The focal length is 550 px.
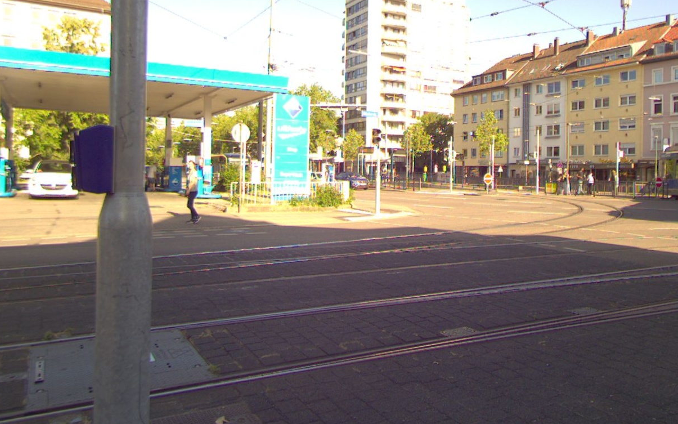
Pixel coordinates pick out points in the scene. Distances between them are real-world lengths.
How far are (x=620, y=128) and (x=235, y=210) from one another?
59581mm

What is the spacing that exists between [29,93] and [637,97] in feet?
197

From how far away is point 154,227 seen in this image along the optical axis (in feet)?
45.5

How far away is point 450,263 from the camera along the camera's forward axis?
8056mm

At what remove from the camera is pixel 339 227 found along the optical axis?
13.0 m

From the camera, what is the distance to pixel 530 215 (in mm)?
16505

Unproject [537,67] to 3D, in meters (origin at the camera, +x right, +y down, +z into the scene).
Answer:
(27.59, -19.24, 74.58)

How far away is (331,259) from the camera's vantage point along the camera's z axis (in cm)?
825

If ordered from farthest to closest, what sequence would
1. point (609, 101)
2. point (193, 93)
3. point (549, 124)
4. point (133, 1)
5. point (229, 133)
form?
point (549, 124) > point (609, 101) > point (193, 93) > point (229, 133) > point (133, 1)

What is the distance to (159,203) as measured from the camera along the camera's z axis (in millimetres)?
19177

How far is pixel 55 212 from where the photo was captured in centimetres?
1617

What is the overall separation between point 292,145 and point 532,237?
1070cm

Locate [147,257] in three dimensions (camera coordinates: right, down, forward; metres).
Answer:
(-2.83, 0.62, 8.45)

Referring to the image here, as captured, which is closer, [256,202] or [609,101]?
[256,202]

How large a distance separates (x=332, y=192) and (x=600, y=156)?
180ft

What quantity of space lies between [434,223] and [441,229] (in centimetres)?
144

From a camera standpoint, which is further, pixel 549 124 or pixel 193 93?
pixel 549 124

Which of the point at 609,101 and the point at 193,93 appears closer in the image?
the point at 193,93

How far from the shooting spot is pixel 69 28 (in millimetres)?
51402

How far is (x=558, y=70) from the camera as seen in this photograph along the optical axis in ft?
228

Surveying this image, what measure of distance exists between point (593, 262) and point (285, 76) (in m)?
18.3

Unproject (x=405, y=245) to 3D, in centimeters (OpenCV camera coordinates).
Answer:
(119, 56, 986)

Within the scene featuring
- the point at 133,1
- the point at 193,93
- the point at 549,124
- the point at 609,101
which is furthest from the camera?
the point at 549,124
